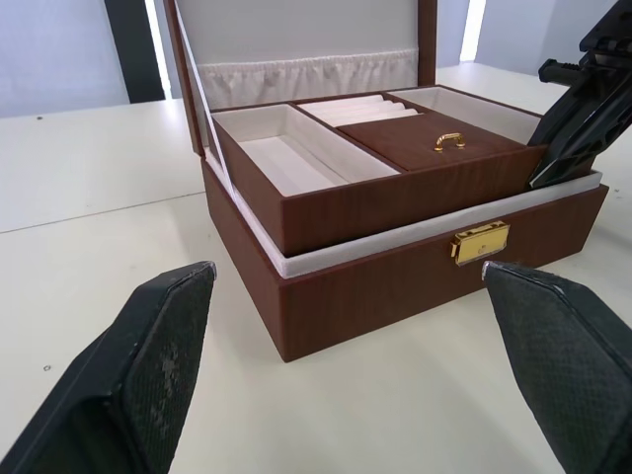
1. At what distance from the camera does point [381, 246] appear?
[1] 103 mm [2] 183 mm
2
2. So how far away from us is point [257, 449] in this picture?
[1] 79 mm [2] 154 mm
2
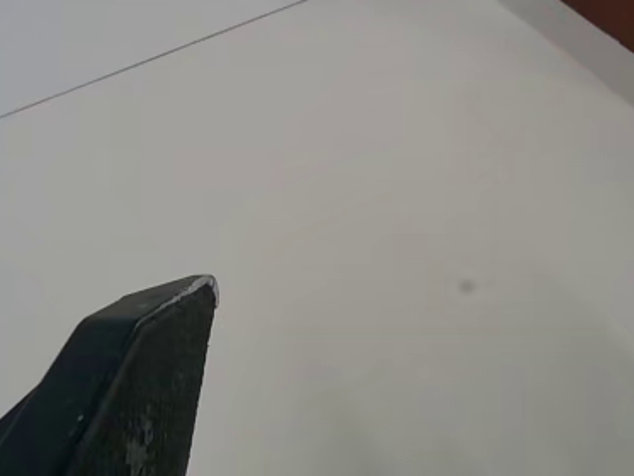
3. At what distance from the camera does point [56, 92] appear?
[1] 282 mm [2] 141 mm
1
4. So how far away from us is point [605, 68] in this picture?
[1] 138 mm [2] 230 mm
2
